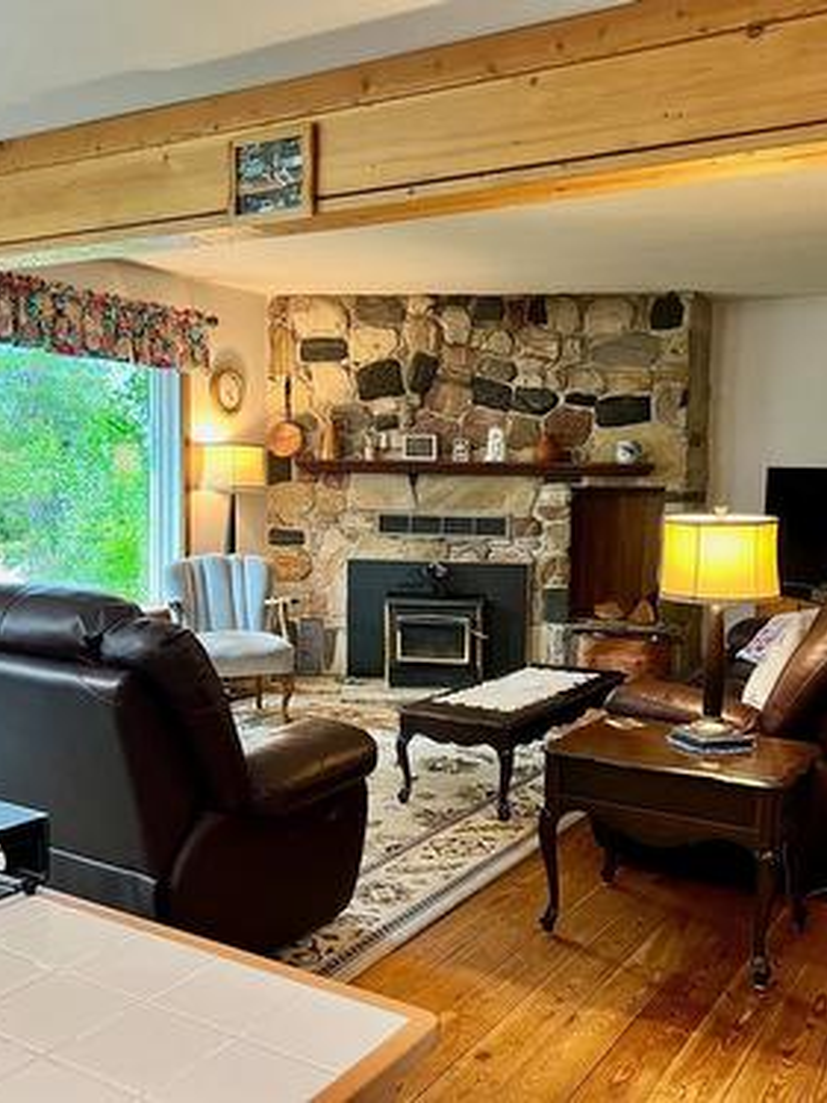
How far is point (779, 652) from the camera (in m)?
3.639
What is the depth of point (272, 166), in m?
2.998
